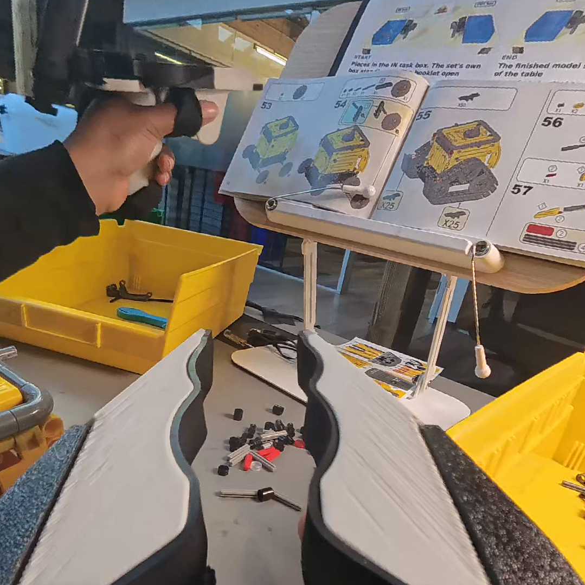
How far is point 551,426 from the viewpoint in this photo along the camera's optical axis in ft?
1.078

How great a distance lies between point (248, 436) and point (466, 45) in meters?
0.369

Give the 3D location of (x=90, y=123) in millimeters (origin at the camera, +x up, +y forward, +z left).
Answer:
(128, 376, 165)

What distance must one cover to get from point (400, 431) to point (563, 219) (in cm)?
29.7

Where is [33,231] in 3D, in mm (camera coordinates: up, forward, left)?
(42, 344, 204)

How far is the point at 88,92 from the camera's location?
37.8 cm

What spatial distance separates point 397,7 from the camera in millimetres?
474

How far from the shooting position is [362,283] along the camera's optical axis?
16.995ft

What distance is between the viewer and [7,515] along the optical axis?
0.064 m

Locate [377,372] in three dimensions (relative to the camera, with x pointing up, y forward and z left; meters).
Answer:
(-0.097, 0.485, -0.093)

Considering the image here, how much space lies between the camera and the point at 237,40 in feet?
17.678

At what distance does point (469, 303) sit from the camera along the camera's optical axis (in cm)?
375.1

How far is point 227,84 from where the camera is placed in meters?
0.417

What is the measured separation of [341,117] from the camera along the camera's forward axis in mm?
439
